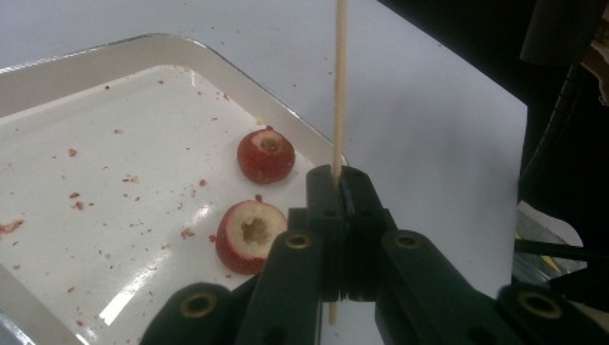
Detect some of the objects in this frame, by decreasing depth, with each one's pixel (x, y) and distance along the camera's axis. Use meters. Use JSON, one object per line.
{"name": "red hollowed fruit", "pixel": [265, 155], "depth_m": 0.159}
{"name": "white metal tray", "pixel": [118, 168], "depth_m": 0.143}
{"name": "red hollowed fruit", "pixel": [247, 230], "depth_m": 0.132}

